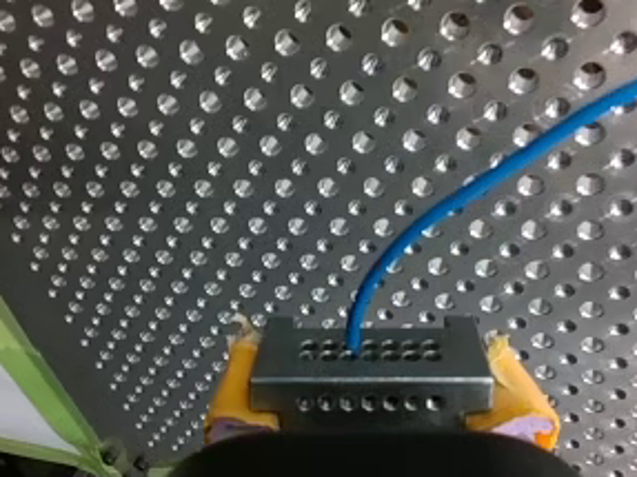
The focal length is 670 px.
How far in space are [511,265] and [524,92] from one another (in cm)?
7.4

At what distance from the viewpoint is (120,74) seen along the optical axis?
0.901 ft

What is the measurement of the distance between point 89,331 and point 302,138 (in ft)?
0.709

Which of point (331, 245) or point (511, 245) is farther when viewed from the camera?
point (331, 245)

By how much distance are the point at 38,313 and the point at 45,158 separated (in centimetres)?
12.7

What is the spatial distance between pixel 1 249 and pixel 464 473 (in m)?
0.357

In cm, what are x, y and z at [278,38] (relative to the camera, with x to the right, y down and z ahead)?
(-1.4, -7.0, 24.0)

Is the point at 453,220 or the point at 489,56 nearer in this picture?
the point at 489,56

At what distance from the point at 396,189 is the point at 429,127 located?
3.1cm

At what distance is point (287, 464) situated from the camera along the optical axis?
85 mm

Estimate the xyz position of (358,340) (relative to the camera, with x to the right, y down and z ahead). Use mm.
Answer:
(8, 20, 130)

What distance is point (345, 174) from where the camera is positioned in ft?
0.869

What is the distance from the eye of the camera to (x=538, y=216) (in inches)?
9.64

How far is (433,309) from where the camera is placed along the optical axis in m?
0.293

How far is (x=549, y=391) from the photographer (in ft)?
0.979

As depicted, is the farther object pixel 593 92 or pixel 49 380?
pixel 49 380

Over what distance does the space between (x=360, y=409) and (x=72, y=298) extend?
305 millimetres

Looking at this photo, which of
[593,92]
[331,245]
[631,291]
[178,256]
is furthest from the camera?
[178,256]

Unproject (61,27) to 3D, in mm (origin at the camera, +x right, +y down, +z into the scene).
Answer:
(-100, -82, 271)

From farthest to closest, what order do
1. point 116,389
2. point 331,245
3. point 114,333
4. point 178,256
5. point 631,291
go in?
1. point 116,389
2. point 114,333
3. point 178,256
4. point 331,245
5. point 631,291

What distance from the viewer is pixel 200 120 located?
0.919ft

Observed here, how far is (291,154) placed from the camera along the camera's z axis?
0.880ft

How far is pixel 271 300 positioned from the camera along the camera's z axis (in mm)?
328
